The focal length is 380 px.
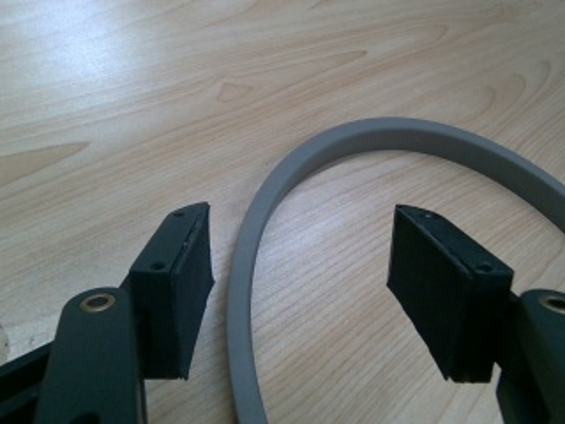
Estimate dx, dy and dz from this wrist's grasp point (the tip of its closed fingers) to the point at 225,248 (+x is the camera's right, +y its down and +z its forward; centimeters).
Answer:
(-2.7, 0.6, 3.0)

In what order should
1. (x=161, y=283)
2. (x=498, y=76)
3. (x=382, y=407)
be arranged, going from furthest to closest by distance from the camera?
(x=498, y=76)
(x=382, y=407)
(x=161, y=283)

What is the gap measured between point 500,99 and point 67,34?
0.261 metres

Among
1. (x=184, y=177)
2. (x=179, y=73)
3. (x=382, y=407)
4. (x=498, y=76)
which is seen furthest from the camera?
(x=498, y=76)

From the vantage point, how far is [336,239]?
6.33 inches

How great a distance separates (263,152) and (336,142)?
3.3 centimetres

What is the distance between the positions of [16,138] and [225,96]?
3.54 inches

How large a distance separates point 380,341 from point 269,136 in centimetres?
10.0

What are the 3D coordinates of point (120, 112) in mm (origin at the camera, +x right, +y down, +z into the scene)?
(-70, -43, 162)

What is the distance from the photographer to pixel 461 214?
19.1cm

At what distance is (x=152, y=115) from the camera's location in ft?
0.544

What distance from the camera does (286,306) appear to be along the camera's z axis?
0.139 meters

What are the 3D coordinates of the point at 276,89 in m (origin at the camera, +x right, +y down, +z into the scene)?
(-0.003, -0.064, 0.199)

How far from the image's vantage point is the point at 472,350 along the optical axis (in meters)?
0.075

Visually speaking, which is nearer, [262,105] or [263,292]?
[263,292]

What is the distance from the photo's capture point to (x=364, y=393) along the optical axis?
13.1 centimetres

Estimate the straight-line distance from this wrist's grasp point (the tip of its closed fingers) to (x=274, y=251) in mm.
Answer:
37

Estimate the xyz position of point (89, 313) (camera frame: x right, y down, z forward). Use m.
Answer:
(-0.033, 0.017, 0.064)

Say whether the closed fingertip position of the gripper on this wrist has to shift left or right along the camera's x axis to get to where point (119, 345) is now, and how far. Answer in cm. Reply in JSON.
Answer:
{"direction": "left", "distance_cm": 3.0}

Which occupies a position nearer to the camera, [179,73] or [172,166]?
[172,166]

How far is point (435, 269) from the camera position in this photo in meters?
0.082

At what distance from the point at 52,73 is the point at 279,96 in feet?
0.344

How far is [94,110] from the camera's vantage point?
15.9 centimetres

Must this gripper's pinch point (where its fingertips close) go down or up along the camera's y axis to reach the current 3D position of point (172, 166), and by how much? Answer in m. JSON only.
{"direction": "up", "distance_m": 0.026}

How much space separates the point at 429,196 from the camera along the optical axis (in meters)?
0.190

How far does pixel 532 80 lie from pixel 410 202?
0.610ft

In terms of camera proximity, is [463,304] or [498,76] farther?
[498,76]
